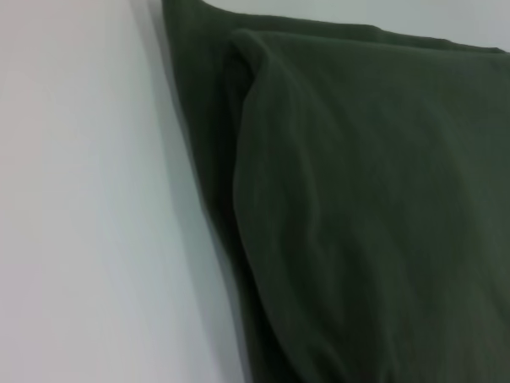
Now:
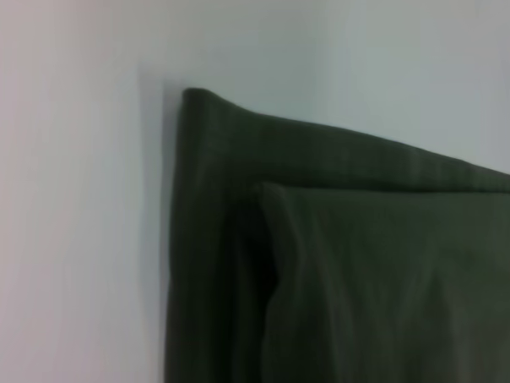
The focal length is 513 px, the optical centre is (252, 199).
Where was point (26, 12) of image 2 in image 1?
[114, 211]
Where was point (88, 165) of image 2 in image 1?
[184, 315]
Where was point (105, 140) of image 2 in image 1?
[193, 291]
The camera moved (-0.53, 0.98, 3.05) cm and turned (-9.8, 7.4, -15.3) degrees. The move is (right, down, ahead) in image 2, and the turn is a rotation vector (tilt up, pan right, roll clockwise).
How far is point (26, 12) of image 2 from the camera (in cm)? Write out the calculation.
In image 1: (114, 211)
Lens distortion: small
With the camera's turn undone = (114, 211) rotated by (9.8, -7.4, 15.3) degrees = (51, 74)
Shift in y = 74 - 12 = 62 px
Pixels from centre = 74 - 199 = -125 px
Depth = (focal length * move down - pixels from centre * move ahead) / shift = (513 * 0.98 - (-125) * 3.05) / 62 = (502.74 - (-381.25)) / 62 = 883.99 / 62 = 14.3 cm
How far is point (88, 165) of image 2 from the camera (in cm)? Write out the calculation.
In image 1: (184, 315)
Lens distortion: small
With the camera's turn undone = (184, 315) rotated by (9.8, -7.4, 15.3) degrees = (101, 197)
Shift in y = 197 - 165 = 32 px
Pixels from centre = 197 - 199 = -2 px
Depth = (focal length * move down - pixels from centre * move ahead) / shift = (513 * 0.98 - (-2) * 3.05) / 32 = (502.74 - (-6.1)) / 32 = 508.84 / 32 = 15.9 cm
